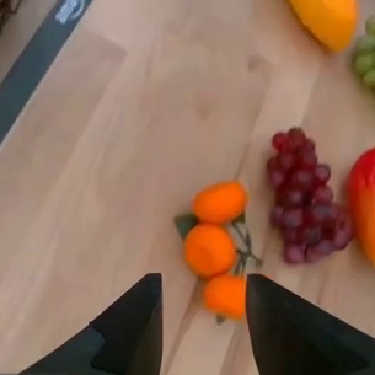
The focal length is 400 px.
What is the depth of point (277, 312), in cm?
8.2
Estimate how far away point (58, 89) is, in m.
0.336
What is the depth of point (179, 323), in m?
0.326
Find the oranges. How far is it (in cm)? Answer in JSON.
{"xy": [213, 251], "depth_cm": 30.9}
